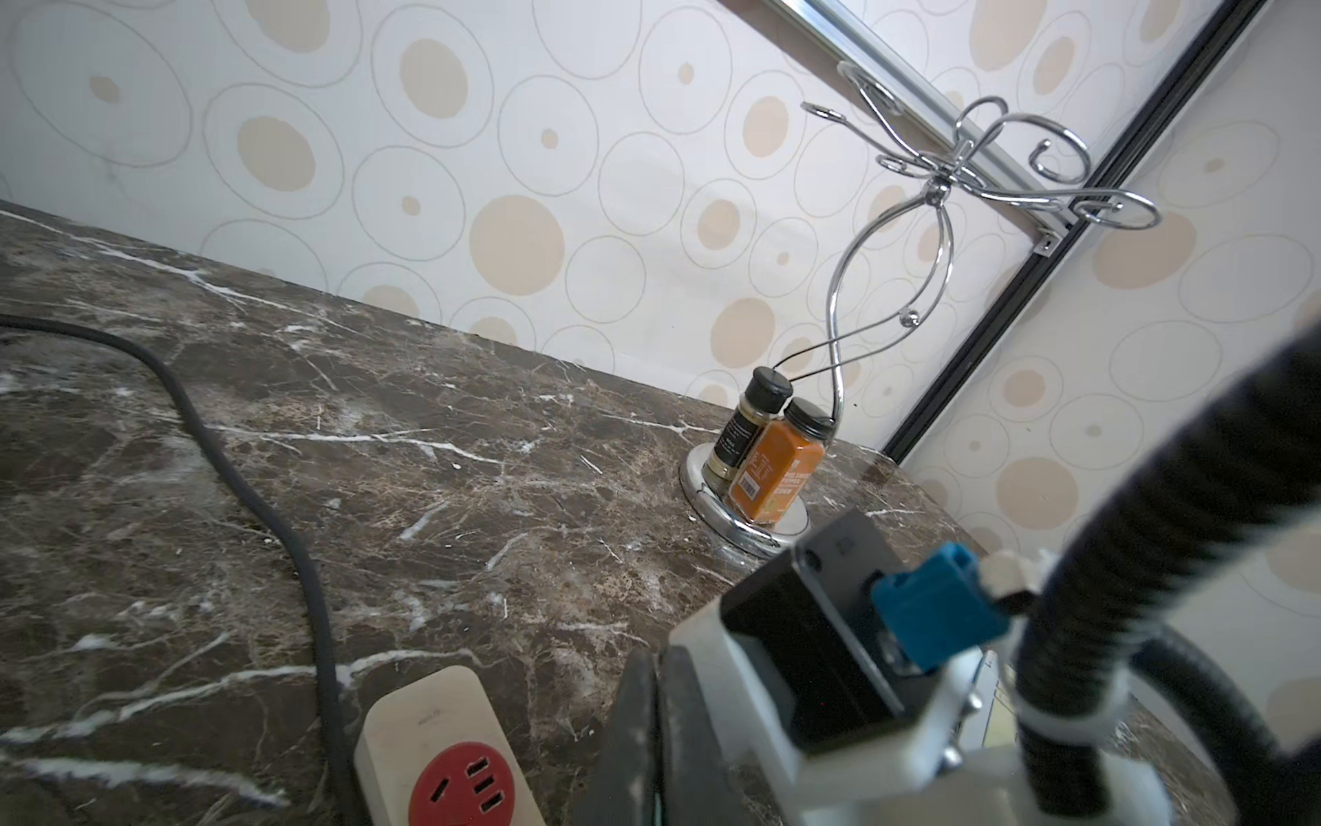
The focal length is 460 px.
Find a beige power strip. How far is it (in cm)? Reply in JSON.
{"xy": [433, 718], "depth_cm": 18.8}
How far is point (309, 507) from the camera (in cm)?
26.9
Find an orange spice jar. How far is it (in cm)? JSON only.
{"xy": [786, 454], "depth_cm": 39.1}
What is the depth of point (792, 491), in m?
0.412
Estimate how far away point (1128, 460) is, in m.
0.630
